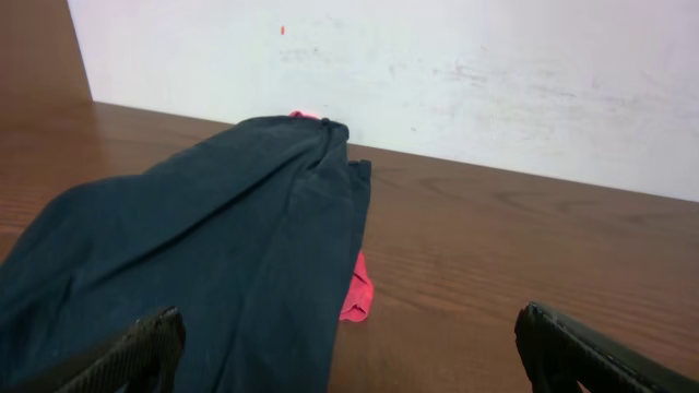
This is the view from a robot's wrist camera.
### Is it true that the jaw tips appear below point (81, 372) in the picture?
no

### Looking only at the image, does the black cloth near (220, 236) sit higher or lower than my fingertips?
higher

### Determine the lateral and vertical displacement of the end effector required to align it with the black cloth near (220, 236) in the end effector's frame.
11.8 cm left, 9.8 cm down

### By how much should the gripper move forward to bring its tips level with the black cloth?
19.7 cm

